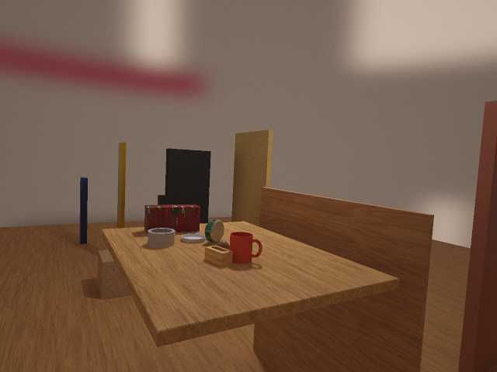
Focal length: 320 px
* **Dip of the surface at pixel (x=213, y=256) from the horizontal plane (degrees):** 89 deg
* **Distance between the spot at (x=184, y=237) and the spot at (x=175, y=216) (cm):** 12 cm
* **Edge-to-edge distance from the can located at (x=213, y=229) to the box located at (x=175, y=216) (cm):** 15 cm
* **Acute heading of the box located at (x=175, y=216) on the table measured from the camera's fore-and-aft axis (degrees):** 63 deg
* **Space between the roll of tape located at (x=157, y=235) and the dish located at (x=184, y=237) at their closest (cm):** 4 cm
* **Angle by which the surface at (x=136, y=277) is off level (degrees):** 0 deg
